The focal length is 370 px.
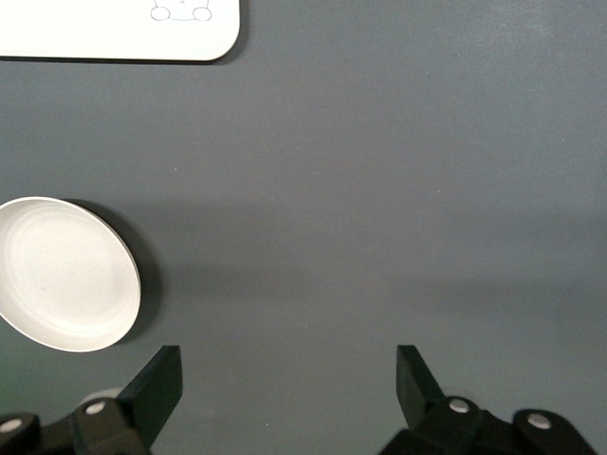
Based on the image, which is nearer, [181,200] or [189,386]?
[181,200]

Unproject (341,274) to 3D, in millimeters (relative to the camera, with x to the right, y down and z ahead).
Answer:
(41, 52, 423)

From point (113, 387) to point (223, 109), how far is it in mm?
410

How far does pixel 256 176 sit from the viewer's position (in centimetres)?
39.4

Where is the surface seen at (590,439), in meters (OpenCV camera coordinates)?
(0.366, 0.271, 0.469)

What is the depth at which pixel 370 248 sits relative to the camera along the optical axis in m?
0.410

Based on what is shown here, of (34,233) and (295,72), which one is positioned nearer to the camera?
(295,72)

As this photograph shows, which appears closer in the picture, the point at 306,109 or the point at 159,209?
the point at 306,109

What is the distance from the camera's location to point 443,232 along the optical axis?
397mm

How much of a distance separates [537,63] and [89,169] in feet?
1.542

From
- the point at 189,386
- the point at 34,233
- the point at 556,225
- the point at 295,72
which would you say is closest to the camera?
the point at 295,72

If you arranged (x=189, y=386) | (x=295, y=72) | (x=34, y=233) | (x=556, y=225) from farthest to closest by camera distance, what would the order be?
(x=189, y=386) → (x=34, y=233) → (x=556, y=225) → (x=295, y=72)

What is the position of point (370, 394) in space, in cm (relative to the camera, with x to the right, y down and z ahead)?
(8.4, 21.5, 47.4)

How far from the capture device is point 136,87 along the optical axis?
0.374 meters

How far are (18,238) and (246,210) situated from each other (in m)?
0.275

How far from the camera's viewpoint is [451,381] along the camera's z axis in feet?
1.501

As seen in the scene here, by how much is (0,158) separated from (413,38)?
0.462m

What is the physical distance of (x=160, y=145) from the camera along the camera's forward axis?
15.41 inches

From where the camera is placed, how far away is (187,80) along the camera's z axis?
368 millimetres

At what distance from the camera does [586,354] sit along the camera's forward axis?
43.1 centimetres

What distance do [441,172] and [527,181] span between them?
8.8 centimetres

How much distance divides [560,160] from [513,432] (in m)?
0.356

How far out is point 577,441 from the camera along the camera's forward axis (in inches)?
3.47
